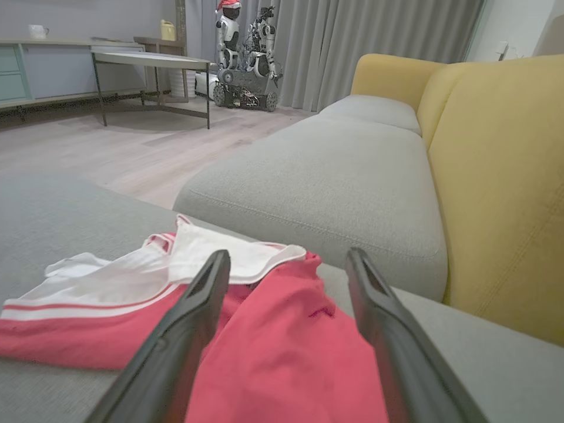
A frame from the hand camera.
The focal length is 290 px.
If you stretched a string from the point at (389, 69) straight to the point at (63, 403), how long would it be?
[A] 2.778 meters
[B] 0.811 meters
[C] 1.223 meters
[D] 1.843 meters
A
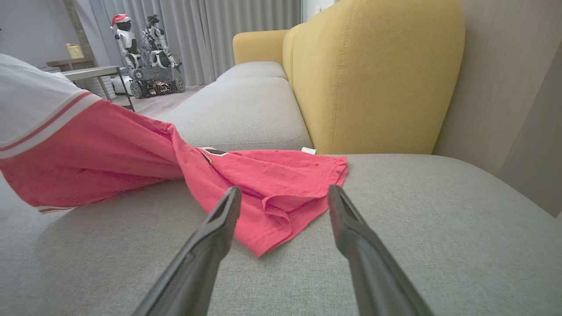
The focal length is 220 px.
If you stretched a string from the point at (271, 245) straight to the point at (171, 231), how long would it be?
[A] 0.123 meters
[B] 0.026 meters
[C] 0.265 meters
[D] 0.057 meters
A
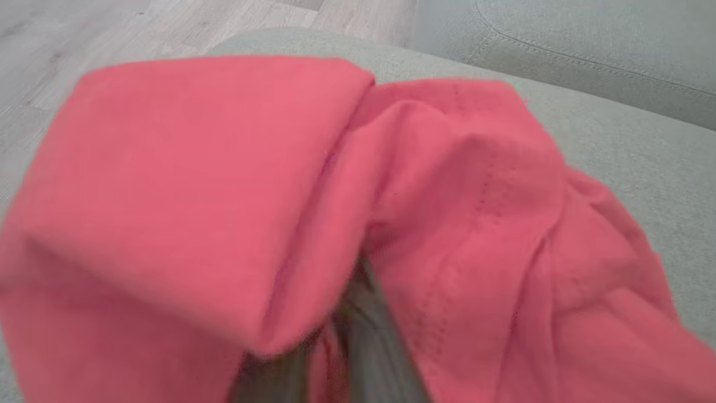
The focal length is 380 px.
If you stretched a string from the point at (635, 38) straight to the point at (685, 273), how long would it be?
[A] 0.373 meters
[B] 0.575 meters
A
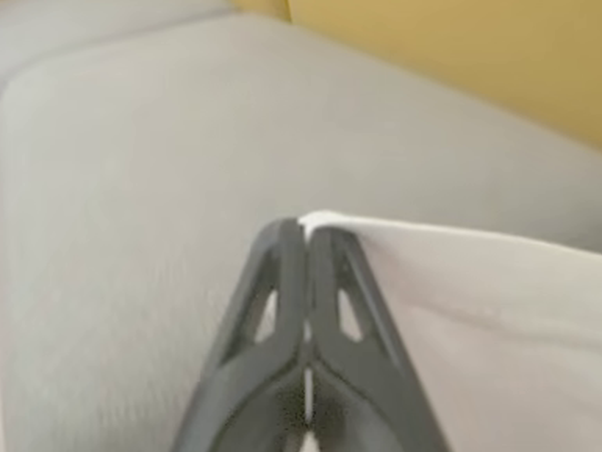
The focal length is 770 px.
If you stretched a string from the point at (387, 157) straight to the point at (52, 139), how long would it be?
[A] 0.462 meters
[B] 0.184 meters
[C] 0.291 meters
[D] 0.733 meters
A
